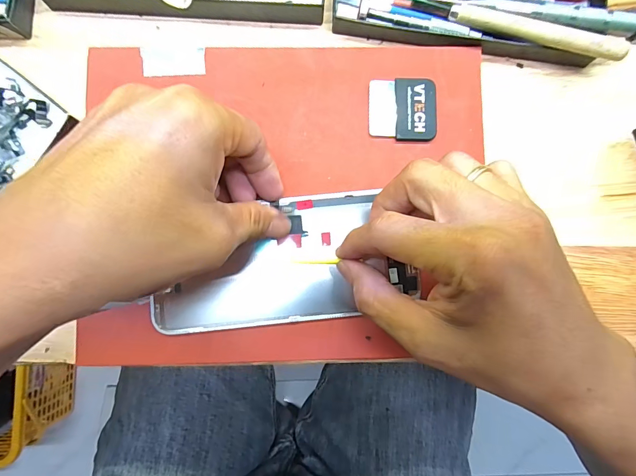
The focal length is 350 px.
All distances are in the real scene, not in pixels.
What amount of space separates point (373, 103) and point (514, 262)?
0.137 meters

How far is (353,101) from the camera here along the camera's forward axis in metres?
0.221

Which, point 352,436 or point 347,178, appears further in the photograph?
point 352,436

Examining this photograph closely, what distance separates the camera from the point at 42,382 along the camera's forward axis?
76.5 centimetres

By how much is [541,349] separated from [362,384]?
0.807ft

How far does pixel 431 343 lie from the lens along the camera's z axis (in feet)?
0.494

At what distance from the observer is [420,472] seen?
31.7 cm

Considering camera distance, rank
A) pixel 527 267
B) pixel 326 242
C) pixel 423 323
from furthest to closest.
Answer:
1. pixel 326 242
2. pixel 423 323
3. pixel 527 267

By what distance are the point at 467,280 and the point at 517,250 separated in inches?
0.84

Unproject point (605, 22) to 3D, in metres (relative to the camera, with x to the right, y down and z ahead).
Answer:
(0.175, -0.131, 0.213)

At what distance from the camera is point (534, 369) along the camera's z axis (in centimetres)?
13.5

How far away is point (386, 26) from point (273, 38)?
0.240ft

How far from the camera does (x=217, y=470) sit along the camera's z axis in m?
0.335

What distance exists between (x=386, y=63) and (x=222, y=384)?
0.308 metres

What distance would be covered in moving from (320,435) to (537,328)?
32.6 cm

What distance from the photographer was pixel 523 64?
236 millimetres

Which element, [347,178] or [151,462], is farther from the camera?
[151,462]

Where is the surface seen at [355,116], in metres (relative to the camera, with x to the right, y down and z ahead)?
(0.023, -0.076, 0.220)

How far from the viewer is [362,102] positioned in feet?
0.723

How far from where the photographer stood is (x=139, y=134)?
0.394ft

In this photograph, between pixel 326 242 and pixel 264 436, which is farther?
pixel 264 436

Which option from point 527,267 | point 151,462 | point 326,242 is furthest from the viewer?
point 151,462

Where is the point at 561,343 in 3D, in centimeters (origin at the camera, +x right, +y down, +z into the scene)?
(9.6, 4.2, 13.5)
